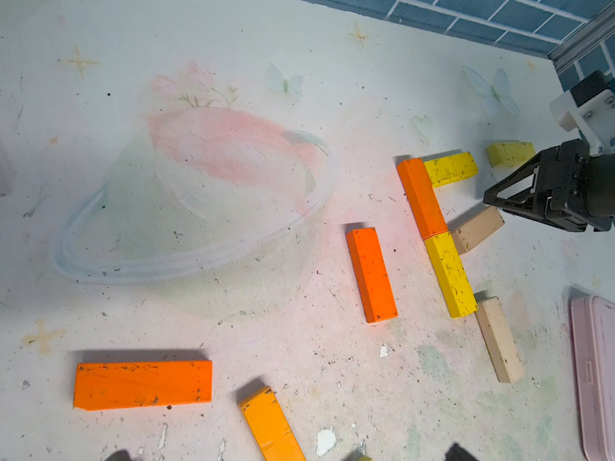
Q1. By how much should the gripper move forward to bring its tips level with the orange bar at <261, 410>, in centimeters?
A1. Approx. 11.4 centimeters

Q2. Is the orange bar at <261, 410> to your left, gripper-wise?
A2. Yep

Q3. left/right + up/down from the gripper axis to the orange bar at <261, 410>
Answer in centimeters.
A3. 2.1 centimeters to the left and 11.5 centimeters down

